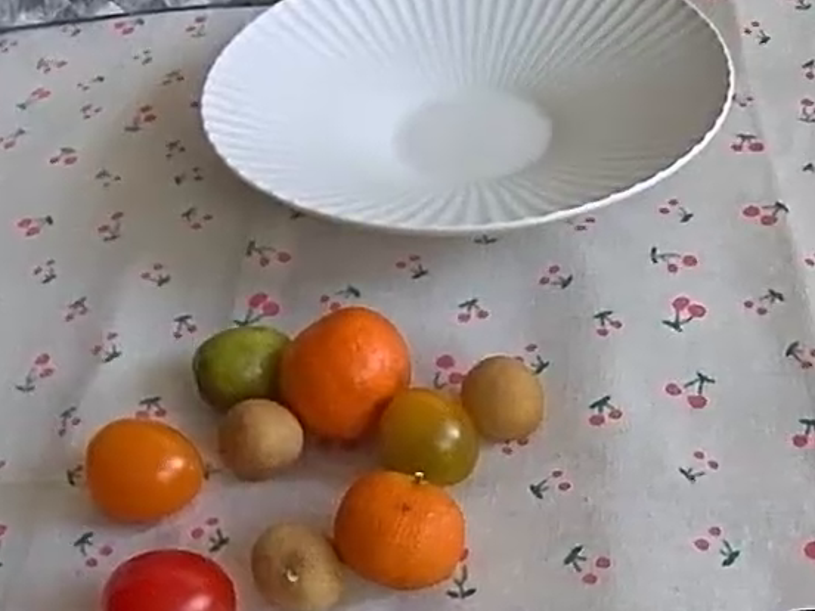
Which is farther from the spot the photo was taken from, the big mandarin at pixel (340, 368) or the white ribbed plate? Reply in plain English.
The white ribbed plate is farther.

With the gripper opened to 1 inch, will the big mandarin at pixel (340, 368) fit between the fingers? Answer yes or no.
no

What's the depth of the dark tomato in this frame? (in inches) Reply in plain English.
Around 11.6 inches.

